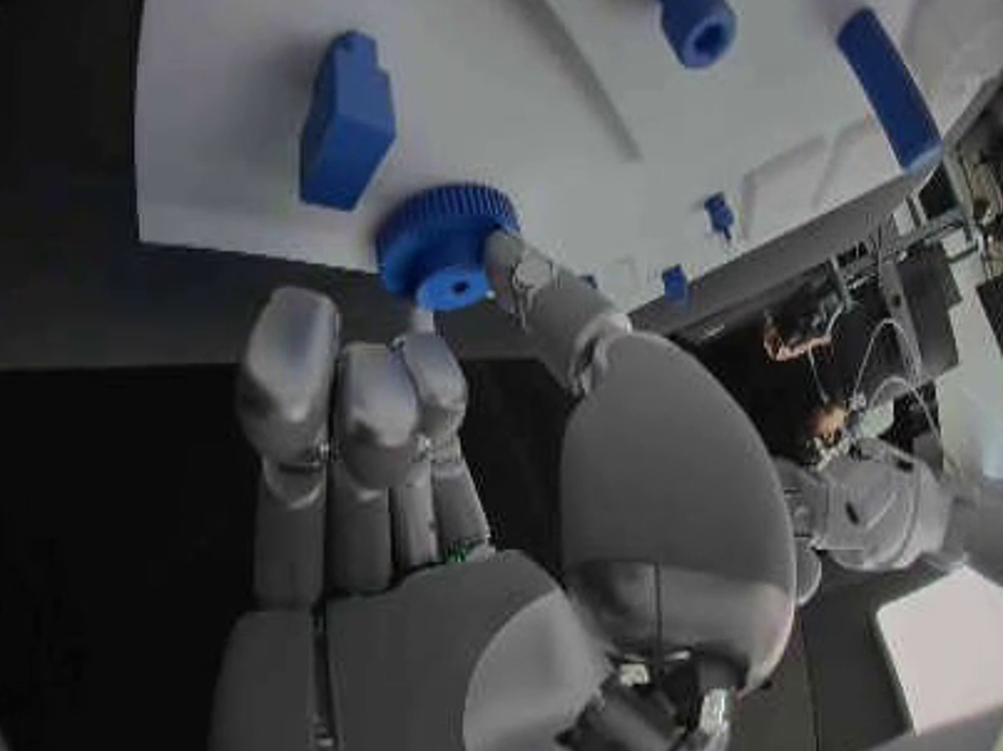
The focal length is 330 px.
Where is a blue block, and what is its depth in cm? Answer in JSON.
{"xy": [349, 128], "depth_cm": 4.8}
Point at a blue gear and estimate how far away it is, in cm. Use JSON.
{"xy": [431, 249], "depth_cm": 11.9}
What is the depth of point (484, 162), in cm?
10.5
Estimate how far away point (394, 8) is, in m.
0.05
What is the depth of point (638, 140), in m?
0.11
